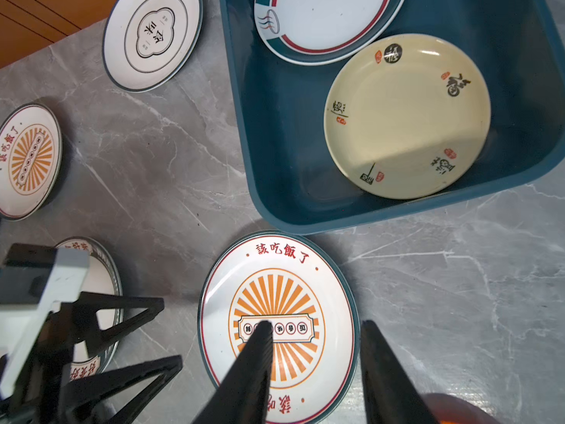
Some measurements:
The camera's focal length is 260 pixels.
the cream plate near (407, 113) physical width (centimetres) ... 15
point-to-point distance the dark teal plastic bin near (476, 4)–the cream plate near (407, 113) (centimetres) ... 11
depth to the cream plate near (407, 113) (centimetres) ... 26
